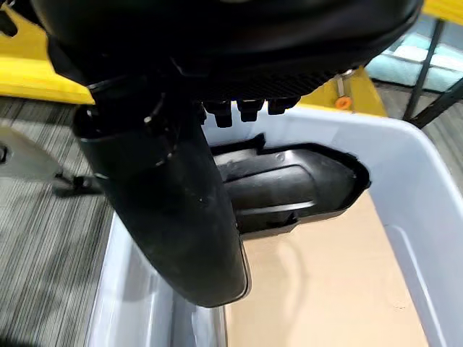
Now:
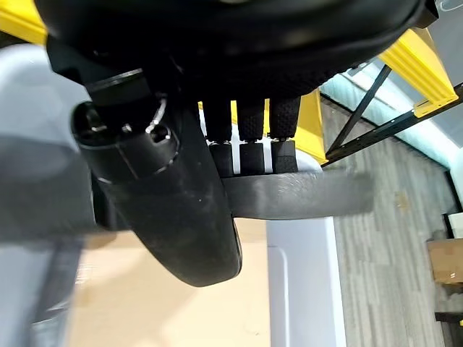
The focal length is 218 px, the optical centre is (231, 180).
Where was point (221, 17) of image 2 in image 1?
on the gripper
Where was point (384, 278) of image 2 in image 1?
out of view
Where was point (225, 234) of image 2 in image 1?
on the gripper
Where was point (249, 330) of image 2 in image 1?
[393, 304]
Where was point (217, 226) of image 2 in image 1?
on the gripper
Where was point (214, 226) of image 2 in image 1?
on the gripper
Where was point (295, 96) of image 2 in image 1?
on the gripper
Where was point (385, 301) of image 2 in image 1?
out of view
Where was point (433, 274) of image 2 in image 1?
out of view
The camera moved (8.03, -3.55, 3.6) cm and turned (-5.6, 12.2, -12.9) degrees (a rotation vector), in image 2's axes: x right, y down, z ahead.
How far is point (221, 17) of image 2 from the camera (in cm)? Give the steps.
Same point in image 1: it moves with the camera, so can't triangulate
Estimated depth ~ 4.3 cm
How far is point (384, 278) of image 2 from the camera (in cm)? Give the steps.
Same point in image 1: out of view, so can't triangulate
Estimated depth ~ 101.1 cm
